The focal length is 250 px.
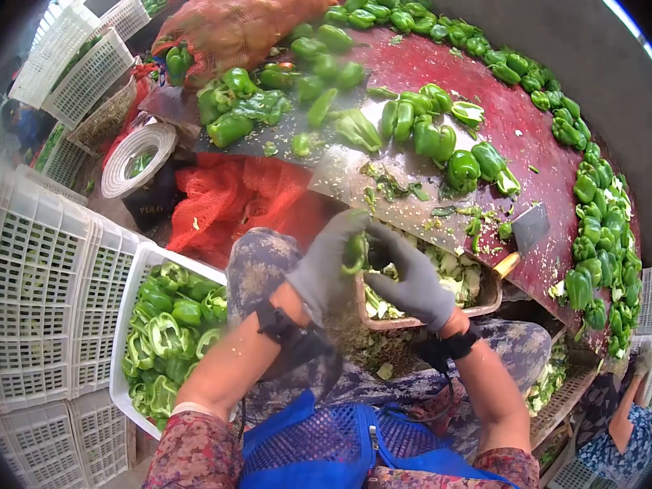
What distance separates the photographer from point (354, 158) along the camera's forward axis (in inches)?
21.24

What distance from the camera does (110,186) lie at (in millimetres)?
564

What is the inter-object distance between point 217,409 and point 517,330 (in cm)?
50.1

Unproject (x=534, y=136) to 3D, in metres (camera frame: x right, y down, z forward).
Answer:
(0.680, -0.370, 0.550)

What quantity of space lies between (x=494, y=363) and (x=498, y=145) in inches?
22.81

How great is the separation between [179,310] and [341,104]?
645 millimetres

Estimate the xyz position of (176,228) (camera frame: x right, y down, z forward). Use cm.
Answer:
(-45.1, -5.3, 66.2)

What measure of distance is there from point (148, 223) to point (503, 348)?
3.761 ft

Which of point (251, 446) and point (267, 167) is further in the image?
point (267, 167)

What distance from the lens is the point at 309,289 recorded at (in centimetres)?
29.8

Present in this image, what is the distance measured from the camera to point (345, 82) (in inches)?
21.45

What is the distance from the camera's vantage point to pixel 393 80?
1.971ft

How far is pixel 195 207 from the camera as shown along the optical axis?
2.101 ft

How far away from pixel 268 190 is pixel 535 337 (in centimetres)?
67.1

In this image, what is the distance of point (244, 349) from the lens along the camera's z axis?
0.271 m

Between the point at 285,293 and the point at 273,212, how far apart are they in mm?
348

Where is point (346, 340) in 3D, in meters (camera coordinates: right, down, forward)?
(0.060, 0.288, 0.712)

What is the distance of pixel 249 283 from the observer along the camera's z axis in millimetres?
325

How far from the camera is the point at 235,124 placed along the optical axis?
538 mm
